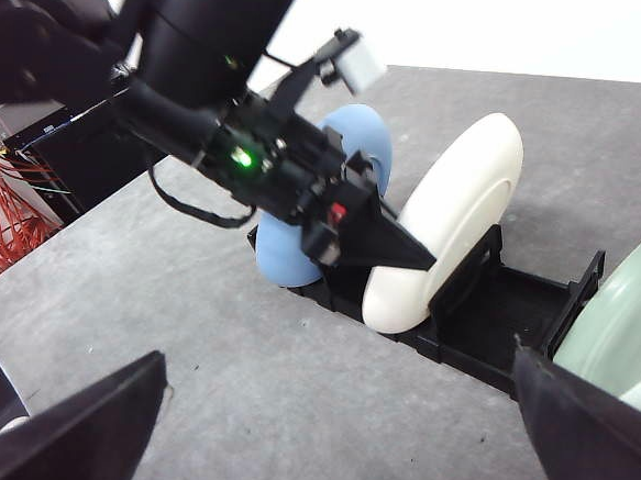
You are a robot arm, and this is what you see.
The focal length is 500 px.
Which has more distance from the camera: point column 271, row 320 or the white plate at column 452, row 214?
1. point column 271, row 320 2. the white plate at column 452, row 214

1

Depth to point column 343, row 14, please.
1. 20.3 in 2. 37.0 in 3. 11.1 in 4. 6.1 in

2

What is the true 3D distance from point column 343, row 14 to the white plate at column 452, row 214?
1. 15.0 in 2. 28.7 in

2

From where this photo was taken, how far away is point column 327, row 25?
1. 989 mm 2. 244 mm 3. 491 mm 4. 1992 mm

1

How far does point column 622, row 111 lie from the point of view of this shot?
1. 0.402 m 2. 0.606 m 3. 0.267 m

2

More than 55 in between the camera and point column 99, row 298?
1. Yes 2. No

2

